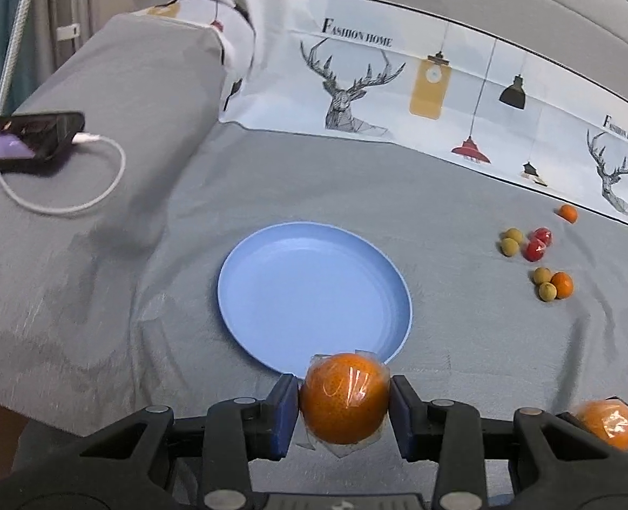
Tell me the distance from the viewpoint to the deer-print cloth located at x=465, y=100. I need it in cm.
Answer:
69 cm.
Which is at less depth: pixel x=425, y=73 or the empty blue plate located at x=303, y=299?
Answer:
The empty blue plate located at x=303, y=299.
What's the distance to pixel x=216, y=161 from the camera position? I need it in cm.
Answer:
56 cm.
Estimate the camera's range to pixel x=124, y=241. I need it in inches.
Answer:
13 in.
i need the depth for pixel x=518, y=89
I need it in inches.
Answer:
26 in.
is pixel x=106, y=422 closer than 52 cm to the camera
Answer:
Yes.
